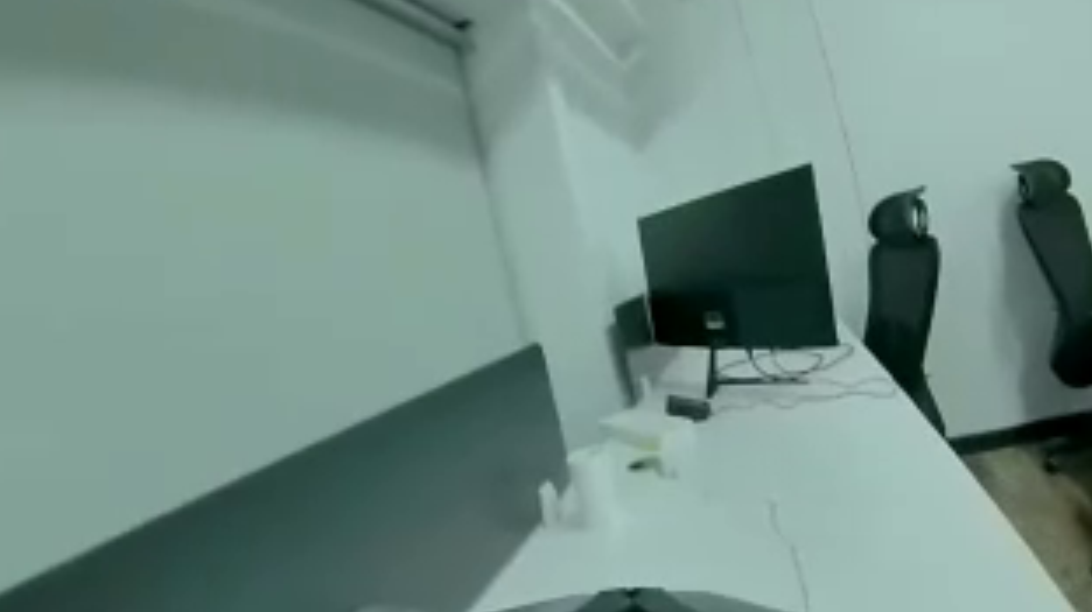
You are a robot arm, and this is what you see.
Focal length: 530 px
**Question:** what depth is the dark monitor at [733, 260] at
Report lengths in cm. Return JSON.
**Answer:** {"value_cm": 114.6}

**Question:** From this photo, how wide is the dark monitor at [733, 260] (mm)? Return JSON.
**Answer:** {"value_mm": 350}

